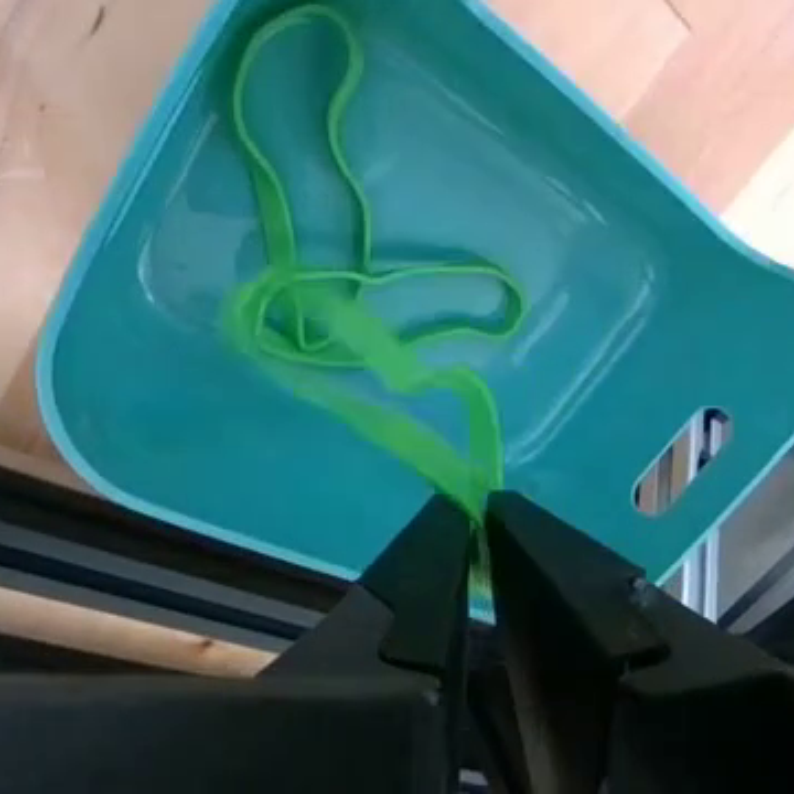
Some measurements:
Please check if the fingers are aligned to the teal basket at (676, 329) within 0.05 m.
No.
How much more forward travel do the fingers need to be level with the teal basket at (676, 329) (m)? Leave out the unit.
0.094
